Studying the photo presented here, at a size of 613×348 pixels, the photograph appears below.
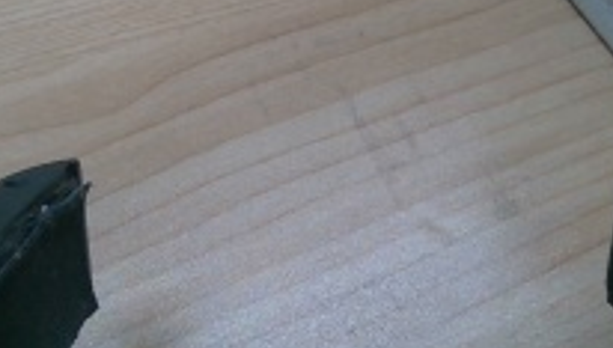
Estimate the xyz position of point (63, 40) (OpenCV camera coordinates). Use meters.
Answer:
(-0.059, -0.033, 0.153)

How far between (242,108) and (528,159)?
0.065 m

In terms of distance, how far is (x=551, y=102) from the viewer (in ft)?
0.500

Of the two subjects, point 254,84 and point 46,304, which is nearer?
point 46,304

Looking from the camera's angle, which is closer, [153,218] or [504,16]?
[153,218]

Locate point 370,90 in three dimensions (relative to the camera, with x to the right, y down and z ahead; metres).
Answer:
(0.015, -0.020, 0.151)

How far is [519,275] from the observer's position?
0.132 meters

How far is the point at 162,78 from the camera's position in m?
0.149

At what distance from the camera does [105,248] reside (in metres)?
0.129

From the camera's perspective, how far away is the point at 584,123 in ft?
0.492

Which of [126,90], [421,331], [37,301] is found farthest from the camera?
[126,90]

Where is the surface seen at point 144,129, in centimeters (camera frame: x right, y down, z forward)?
(-3.6, -1.0, 14.2)

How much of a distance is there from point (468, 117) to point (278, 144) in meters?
0.044

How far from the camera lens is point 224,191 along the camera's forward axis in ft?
0.448

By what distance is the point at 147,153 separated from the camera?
14.0 centimetres

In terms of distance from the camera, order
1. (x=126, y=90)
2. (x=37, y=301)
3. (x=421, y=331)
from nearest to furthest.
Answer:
(x=37, y=301) < (x=421, y=331) < (x=126, y=90)

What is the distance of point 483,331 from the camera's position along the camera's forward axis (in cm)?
12.6

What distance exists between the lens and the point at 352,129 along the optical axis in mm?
146

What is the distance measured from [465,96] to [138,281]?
8.4 centimetres

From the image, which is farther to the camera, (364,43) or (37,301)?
(364,43)

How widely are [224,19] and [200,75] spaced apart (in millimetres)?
18

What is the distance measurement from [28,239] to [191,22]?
97mm
